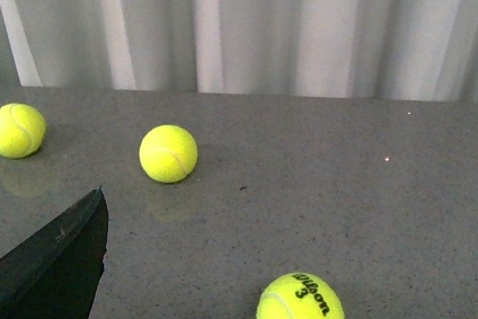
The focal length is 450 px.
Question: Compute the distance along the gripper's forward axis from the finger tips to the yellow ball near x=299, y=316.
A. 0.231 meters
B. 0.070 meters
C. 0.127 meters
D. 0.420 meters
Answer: C

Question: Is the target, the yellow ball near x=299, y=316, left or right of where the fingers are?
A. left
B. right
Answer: B

